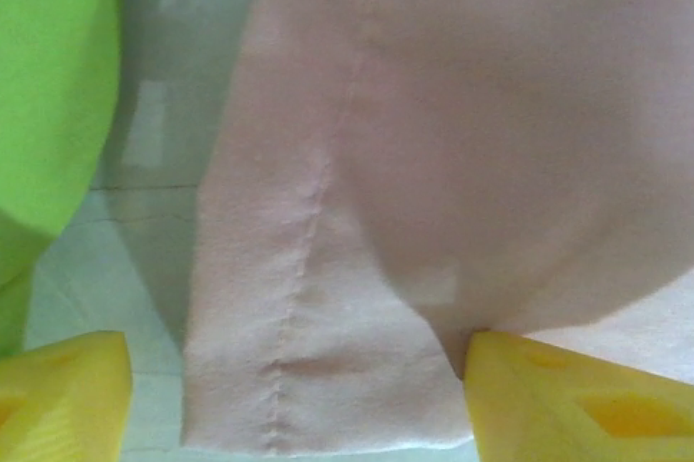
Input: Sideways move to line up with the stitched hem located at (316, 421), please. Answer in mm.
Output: 4 mm right
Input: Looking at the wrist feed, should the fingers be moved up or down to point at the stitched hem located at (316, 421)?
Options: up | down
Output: down
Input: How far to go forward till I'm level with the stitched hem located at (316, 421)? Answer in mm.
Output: 8 mm
